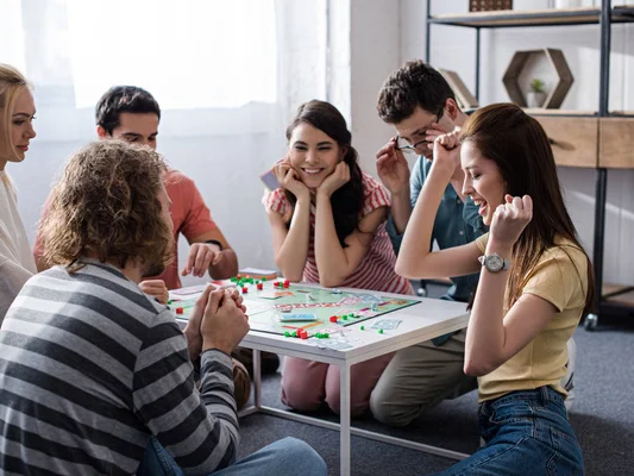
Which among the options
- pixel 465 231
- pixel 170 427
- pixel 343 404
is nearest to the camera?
pixel 170 427

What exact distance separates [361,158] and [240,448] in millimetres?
2379

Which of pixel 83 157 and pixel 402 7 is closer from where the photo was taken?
pixel 83 157

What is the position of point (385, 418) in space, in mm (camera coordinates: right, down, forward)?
(202, 528, 2635)

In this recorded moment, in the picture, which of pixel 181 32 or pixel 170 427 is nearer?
pixel 170 427

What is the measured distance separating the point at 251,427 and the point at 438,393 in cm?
56

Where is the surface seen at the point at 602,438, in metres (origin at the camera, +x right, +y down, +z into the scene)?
(0.81, 0.57, 2.54)

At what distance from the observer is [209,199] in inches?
155

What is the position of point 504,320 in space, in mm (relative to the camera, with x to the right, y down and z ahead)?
(355, 156, 1694)

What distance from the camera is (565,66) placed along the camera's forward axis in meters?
4.08

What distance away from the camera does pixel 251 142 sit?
4120mm

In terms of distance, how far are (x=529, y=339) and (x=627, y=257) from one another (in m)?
2.61

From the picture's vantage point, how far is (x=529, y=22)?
4.10m

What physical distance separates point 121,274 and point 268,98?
2937mm

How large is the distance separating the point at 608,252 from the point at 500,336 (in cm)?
270

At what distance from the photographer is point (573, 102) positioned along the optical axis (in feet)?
13.7

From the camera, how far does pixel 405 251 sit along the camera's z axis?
2.14 metres

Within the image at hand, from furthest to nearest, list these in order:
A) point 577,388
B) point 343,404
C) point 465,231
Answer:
point 577,388 → point 465,231 → point 343,404

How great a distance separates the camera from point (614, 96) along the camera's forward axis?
406 centimetres

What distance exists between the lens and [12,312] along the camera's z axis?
1367 millimetres

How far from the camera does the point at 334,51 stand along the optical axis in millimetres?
4495

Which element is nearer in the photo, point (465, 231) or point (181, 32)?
point (465, 231)

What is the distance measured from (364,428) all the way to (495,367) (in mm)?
1056
